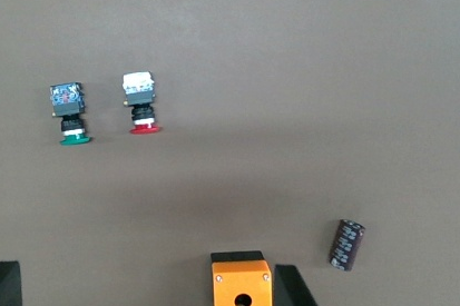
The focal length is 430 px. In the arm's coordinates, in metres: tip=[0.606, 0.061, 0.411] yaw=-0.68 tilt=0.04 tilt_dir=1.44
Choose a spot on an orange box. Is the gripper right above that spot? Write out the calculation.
Orange box: pixel (240, 280)
Going straight down, the gripper lands at: (175, 138)
Error right in the image ≈ 0.078 m
Error up in the image ≈ -0.173 m
Image right, in the arm's axes = (cos(yaw), sin(yaw)) = (cos(-0.68), sin(-0.68)) = (0.778, -0.629)
Image up, in the arm's axes = (-sin(yaw), cos(yaw)) = (0.629, 0.778)
Move = error right · image right + error up · image up = 0.078 · (0.778, -0.629) + (-0.173) · (0.629, 0.778) = (-0.048, -0.184) m
Target = tip + move = (0.606, 0.061) + (-0.048, -0.184) = (0.558, -0.123) m
Length of the move = √((-0.048)² + (-0.184)²) = 0.190 m
Lined up (within 0.02 m)? 0.190 ≥ 0.02, so no
